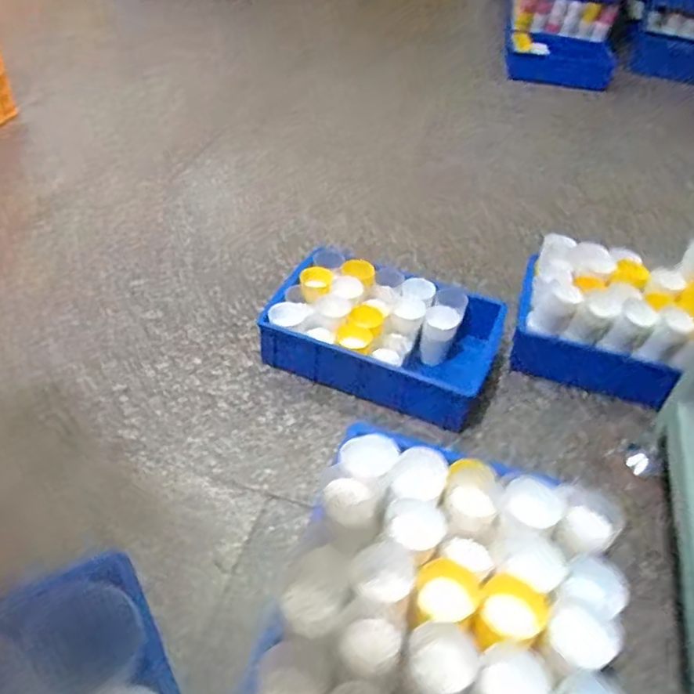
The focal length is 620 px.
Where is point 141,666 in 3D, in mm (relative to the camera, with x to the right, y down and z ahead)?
(-120, 186, 360)

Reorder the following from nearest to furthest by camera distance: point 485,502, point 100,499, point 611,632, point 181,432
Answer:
point 611,632 < point 485,502 < point 100,499 < point 181,432

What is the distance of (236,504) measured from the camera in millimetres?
905

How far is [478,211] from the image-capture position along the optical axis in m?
1.478

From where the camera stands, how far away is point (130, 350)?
3.644ft

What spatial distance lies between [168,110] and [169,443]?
1.200 metres

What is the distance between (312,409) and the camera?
104.0 cm

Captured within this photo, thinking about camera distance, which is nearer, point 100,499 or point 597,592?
point 597,592

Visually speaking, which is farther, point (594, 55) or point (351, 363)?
point (594, 55)

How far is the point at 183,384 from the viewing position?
3.472ft

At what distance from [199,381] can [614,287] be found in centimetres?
73.4

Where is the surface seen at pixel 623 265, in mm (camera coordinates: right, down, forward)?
(483, -143, 1078)

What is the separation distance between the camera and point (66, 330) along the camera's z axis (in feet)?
3.733

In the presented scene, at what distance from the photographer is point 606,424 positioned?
3.401 ft

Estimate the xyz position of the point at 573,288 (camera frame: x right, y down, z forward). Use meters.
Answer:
(0.400, -0.103, 1.086)

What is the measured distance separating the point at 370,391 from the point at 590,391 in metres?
0.384

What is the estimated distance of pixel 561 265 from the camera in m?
1.119

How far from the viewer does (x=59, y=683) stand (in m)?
0.335

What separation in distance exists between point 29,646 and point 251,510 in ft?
1.879

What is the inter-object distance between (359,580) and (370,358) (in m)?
0.437

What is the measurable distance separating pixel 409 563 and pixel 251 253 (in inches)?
34.28

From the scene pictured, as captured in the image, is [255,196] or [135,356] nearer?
[135,356]

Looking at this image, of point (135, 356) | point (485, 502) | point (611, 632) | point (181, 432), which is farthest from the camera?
point (135, 356)
